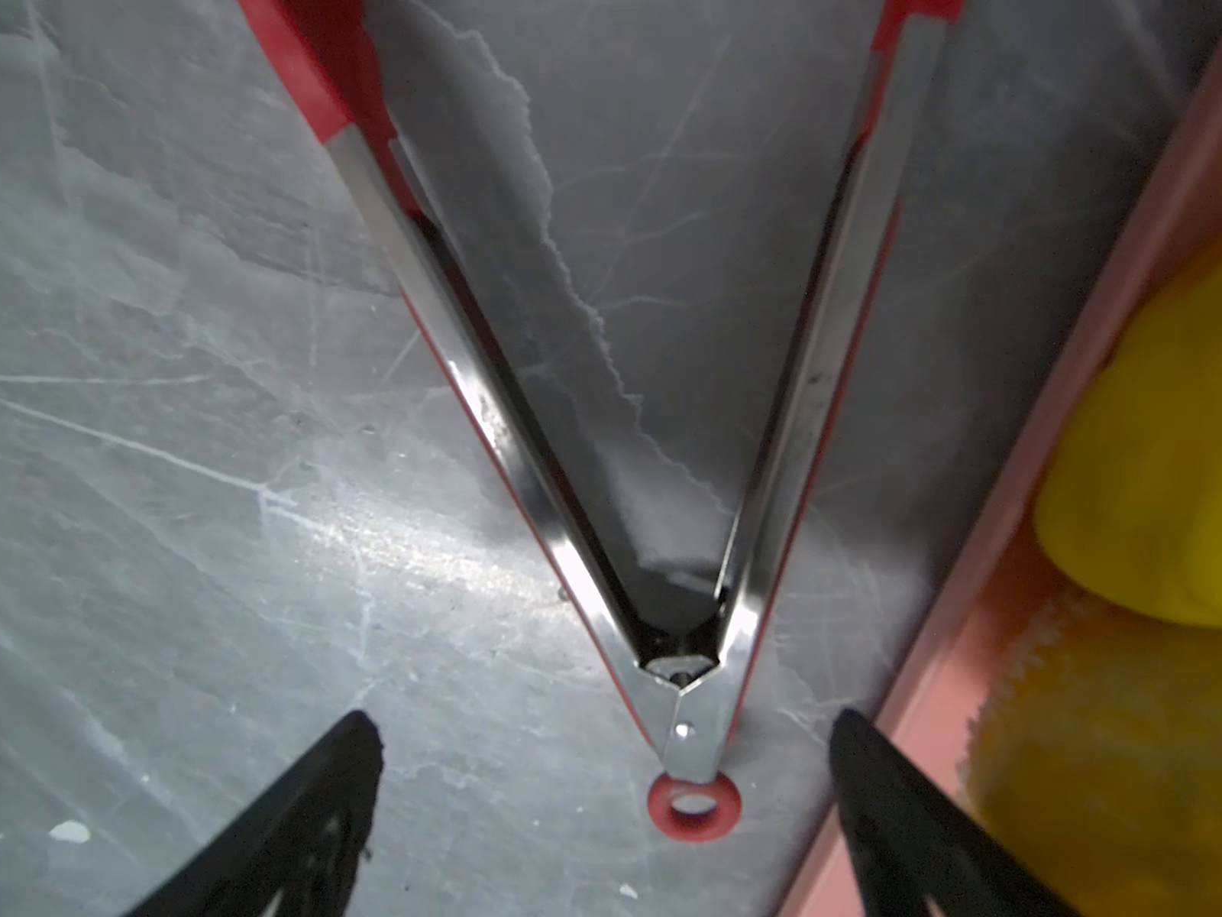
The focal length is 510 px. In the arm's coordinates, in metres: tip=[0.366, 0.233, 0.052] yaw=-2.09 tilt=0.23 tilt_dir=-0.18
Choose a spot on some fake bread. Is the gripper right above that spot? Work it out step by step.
Fake bread: at (1145, 765)
Where the gripper would land: (599, 660)
Gap right in the image ~ 0.091 m
Gap up in the image ~ 0.005 m (measured in the arm's xy plane; from this camera angle, the point appears below the landing spot)
Image right, in the arm's axes = (cos(yaw), sin(yaw)) = (cos(-2.09), sin(-2.09)) = (-0.496, -0.868)
Image up, in the arm's axes = (-sin(yaw), cos(yaw)) = (0.868, -0.496)
Move = gap right * image right + gap up * image up = 0.091 * (-0.496, -0.868) + 0.005 * (0.868, -0.496) = (-0.041, -0.081) m
Goal = tip + move = (0.366, 0.233) + (-0.041, -0.081) = (0.325, 0.152) m
Length of the move = sqrt((-0.041)**2 + (-0.081)**2) = 0.091 m
Lined up (within 0.02 m)? 0.091 >= 0.02, so no
